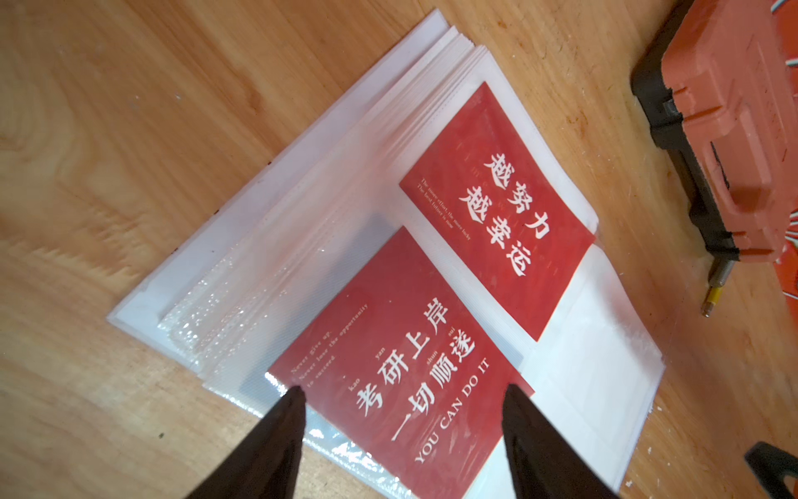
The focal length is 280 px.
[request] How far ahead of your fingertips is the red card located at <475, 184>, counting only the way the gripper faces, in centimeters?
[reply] 12.5 centimeters.
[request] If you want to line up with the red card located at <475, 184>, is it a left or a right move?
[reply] Right.
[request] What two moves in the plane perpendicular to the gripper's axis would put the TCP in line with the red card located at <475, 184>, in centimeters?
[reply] Right by 5.1 centimeters and up by 3.6 centimeters.
